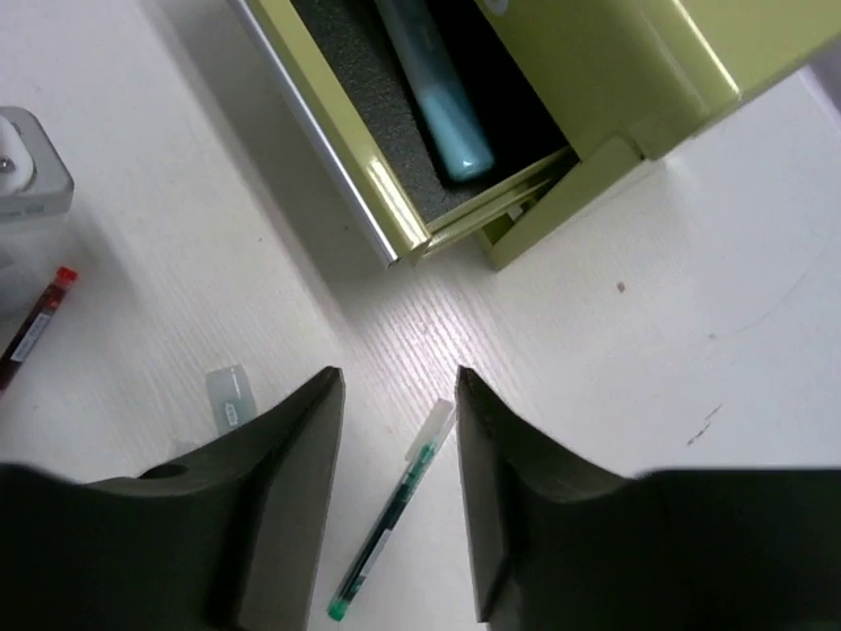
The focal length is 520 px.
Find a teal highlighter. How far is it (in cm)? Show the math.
Pixel: (439, 92)
Opposite edges: (414, 94), (456, 75)
Size in the image = sqrt((456 - 414)^2 + (94 - 75)^2) = 46 px
True size: about 2.2 cm
Depth = focal length * true size / size in the image = 520 * 2.2 / 46 = 24.9 cm
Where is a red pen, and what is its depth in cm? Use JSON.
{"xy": [54, 295], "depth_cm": 29.6}
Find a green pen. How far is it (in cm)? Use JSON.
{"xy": [436, 427], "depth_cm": 31.9}
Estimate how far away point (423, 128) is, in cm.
24.6
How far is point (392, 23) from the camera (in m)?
0.24
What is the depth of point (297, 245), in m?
0.32
